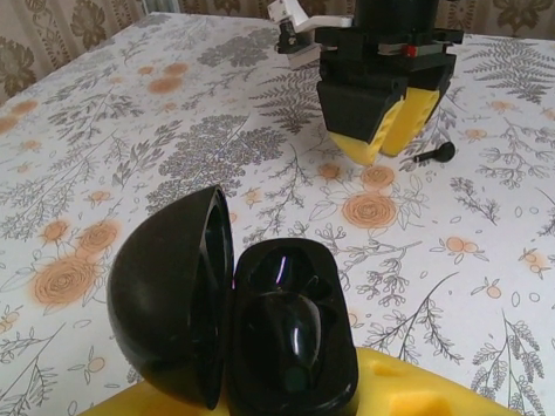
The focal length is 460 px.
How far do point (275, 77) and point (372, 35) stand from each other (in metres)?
0.24

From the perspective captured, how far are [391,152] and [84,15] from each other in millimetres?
500

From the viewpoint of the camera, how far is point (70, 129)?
47.0cm

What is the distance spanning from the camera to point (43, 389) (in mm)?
255

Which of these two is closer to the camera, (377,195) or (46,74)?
(377,195)

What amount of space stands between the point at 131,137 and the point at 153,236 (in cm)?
39.7

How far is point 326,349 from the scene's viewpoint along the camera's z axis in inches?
2.79

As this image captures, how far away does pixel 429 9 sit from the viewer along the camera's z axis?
0.975ft

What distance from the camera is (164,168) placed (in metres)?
0.40

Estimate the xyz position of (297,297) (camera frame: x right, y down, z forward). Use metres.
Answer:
(0.003, 0.014, 0.070)

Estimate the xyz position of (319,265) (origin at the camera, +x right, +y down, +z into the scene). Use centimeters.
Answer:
(0.8, 1.2, 9.2)

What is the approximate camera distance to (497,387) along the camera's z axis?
23.0 centimetres

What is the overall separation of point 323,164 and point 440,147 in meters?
0.10

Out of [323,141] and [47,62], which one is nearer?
[323,141]

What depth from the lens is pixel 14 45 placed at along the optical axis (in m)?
0.55

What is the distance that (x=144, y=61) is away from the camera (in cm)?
58.0

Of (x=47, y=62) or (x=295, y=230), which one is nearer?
(x=295, y=230)
